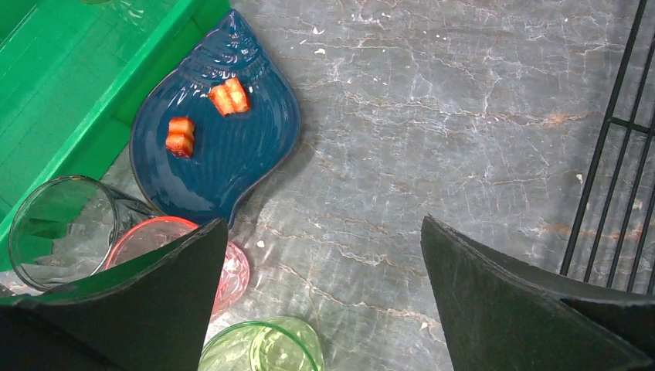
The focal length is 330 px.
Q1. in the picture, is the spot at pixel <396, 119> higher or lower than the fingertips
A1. higher

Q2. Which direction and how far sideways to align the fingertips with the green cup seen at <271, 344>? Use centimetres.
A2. 4.2 cm left

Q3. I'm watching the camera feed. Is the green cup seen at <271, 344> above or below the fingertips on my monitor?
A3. below

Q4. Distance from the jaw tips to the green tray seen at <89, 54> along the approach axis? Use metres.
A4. ~0.274 m

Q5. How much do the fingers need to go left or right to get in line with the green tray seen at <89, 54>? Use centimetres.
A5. 26.7 cm left

